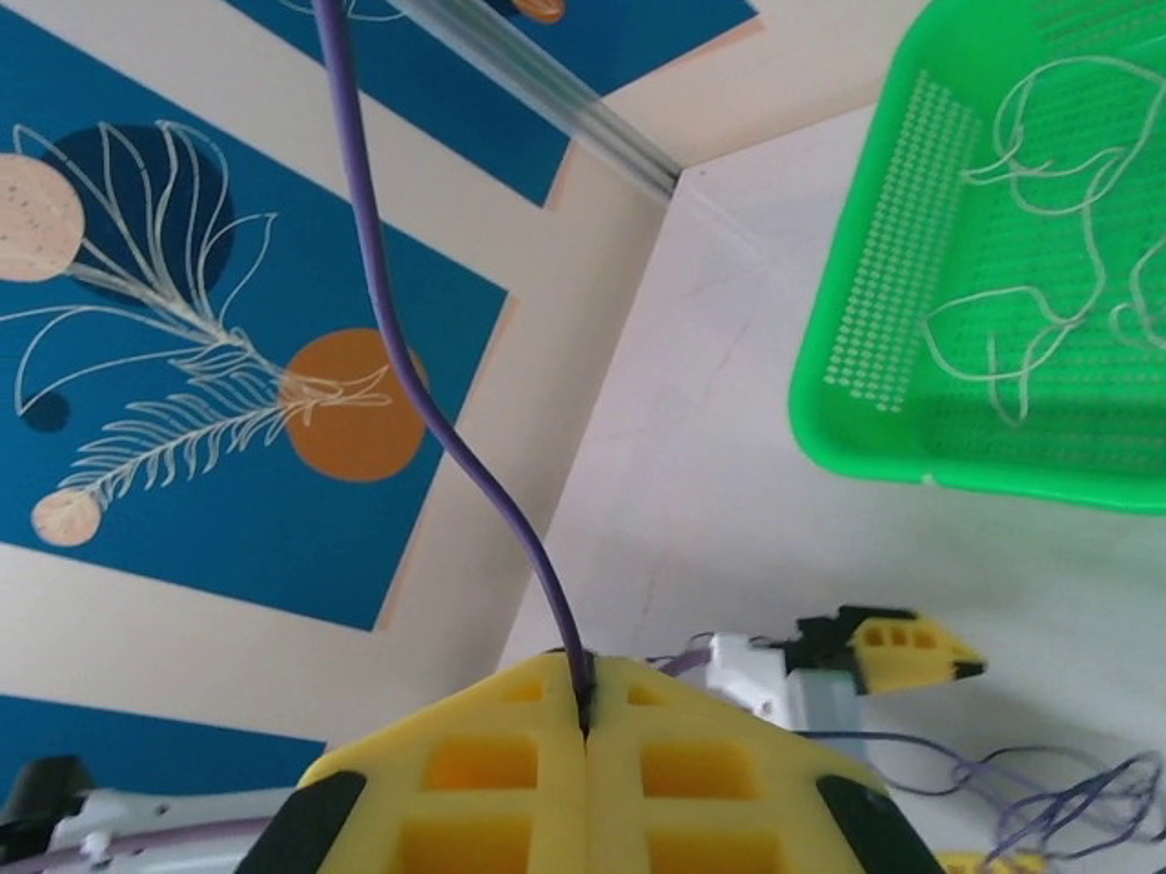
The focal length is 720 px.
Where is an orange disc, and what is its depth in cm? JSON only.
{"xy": [357, 445], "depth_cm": 75.2}
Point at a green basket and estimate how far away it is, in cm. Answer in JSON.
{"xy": [930, 241], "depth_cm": 50.6}
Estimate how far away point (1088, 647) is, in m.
0.37
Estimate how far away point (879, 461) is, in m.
0.40
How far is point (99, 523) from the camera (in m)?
0.64
